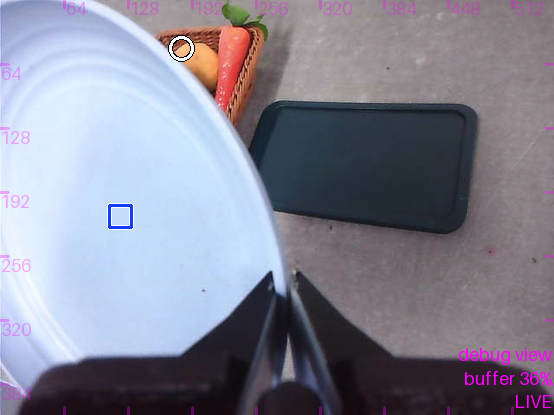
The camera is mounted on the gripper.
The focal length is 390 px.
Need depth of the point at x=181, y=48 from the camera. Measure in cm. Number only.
55.7
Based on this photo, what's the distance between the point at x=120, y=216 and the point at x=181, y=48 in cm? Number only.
45.5
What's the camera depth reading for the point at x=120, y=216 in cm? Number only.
17.1
